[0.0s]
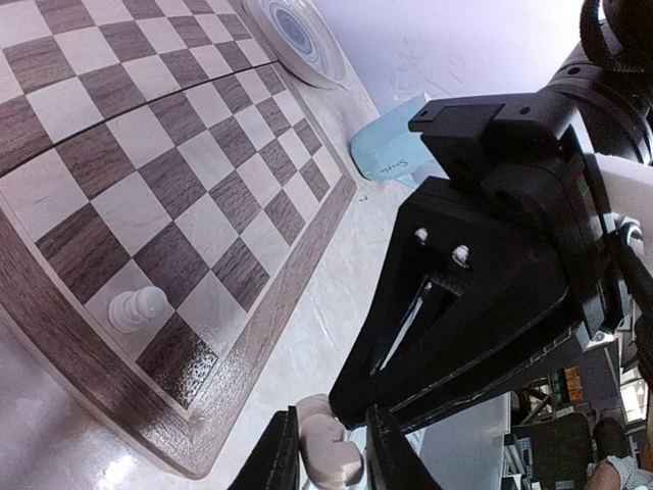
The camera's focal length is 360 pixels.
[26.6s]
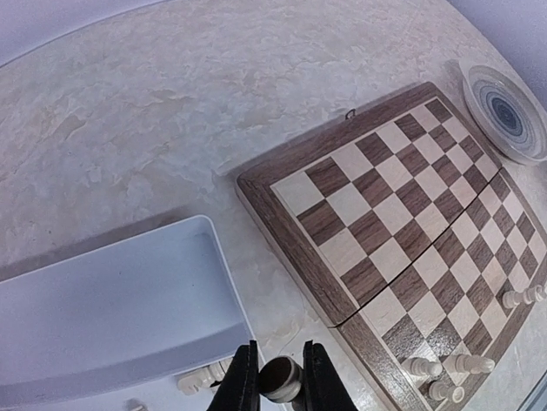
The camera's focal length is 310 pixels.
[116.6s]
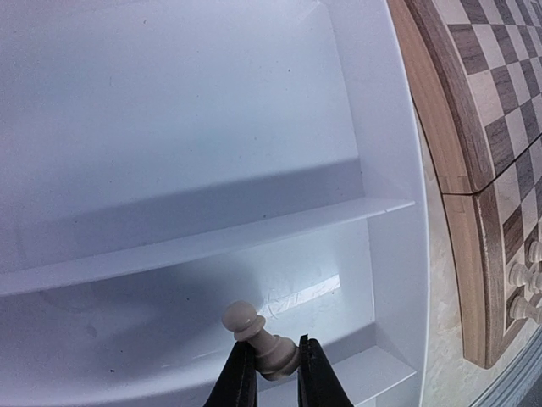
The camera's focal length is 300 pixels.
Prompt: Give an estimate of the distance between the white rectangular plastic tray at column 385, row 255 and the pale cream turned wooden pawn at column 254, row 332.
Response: 74 mm

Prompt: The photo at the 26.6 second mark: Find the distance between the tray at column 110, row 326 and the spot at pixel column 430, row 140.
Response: 357 mm

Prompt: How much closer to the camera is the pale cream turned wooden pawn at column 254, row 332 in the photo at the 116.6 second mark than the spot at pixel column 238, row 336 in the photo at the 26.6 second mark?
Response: 143 mm

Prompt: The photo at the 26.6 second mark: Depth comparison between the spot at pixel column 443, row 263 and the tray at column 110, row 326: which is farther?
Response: the spot at pixel column 443, row 263

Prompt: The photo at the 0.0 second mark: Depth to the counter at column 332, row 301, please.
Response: 291 mm

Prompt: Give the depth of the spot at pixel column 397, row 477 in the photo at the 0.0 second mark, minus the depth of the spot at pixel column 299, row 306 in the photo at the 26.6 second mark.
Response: -181 mm

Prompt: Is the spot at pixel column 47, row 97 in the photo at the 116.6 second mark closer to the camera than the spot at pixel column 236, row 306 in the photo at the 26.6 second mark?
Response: yes

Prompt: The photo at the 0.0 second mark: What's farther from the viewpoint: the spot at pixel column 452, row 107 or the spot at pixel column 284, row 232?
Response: the spot at pixel column 284, row 232

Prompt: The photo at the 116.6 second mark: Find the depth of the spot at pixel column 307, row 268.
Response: 125 mm

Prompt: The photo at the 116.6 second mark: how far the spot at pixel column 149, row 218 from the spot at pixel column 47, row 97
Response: 64 mm

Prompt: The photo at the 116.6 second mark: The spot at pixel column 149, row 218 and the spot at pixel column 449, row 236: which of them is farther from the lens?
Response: the spot at pixel column 449, row 236

